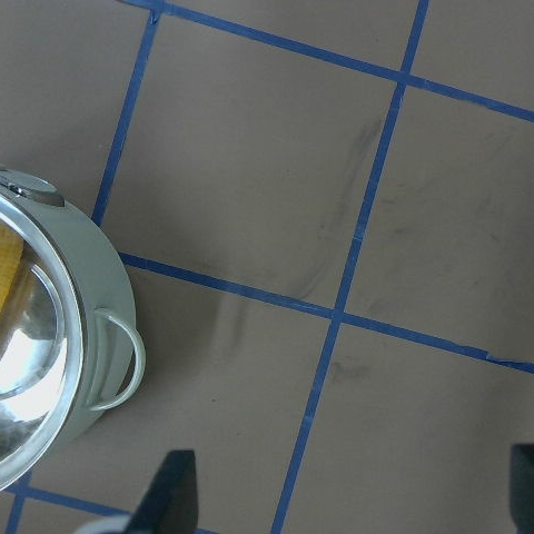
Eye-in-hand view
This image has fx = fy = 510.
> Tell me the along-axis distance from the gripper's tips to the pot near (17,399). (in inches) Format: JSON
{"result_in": 10.0}
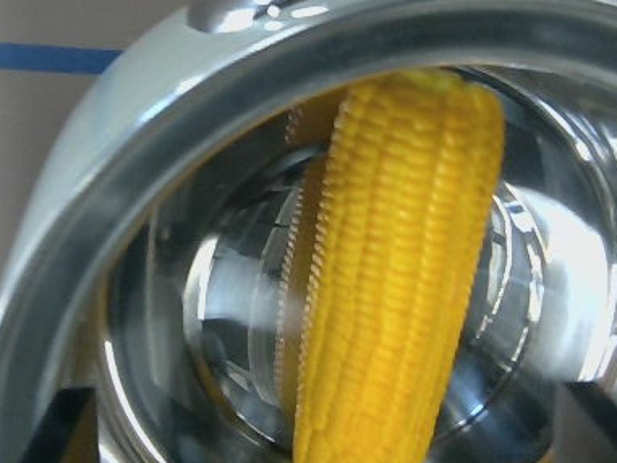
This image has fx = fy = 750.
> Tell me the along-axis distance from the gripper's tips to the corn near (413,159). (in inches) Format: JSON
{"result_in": 2.2}
